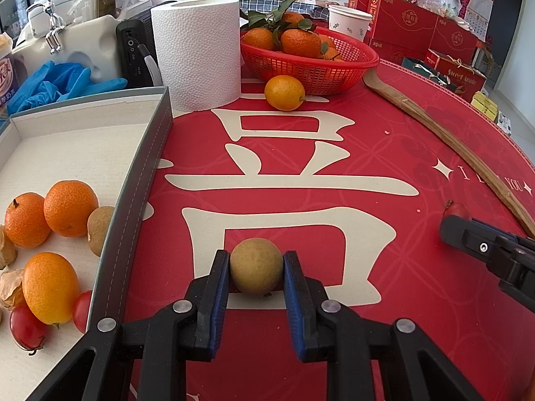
Prompt: If the camera panned left, would the white tray at (69, 146)'s distance from the centre of the view grow?
Response: no

Prompt: Which half of the photo, right or left, would you crop off to get rid of the part of the white tray at (69, 146)?
Response: left

